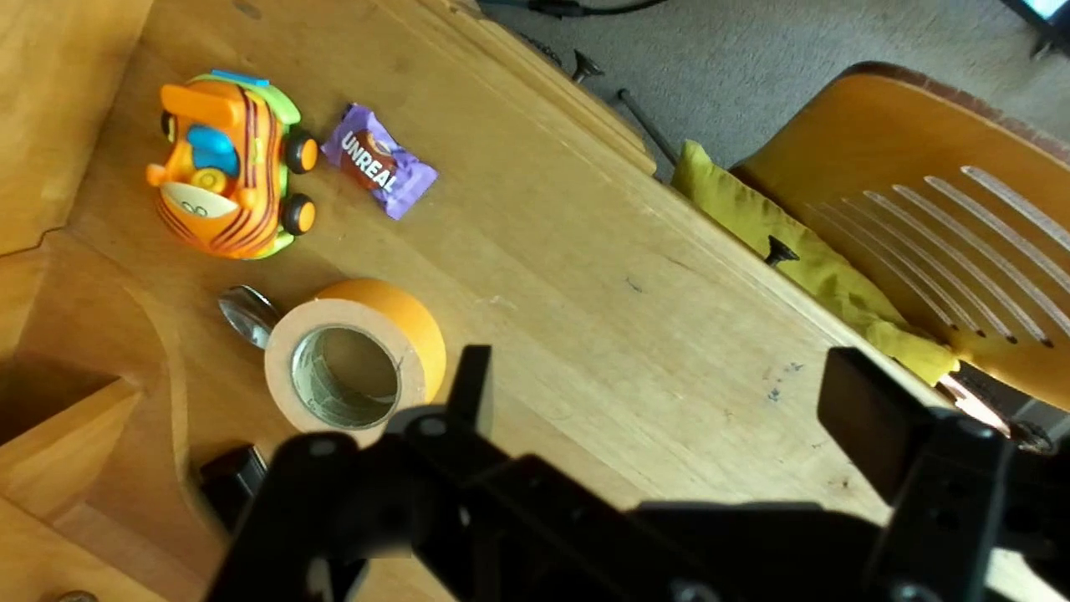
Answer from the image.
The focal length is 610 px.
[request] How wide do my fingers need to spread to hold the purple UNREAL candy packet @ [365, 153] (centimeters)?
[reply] 3.7 centimeters
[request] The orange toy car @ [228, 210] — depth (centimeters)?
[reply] 38.4 centimeters
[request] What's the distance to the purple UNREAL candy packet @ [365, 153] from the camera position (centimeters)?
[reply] 40.7 centimeters
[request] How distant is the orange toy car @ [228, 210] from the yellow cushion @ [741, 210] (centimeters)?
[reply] 50.1 centimeters
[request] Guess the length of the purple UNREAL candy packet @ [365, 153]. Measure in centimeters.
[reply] 7.1 centimeters
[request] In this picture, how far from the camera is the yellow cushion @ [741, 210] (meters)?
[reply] 0.665 meters
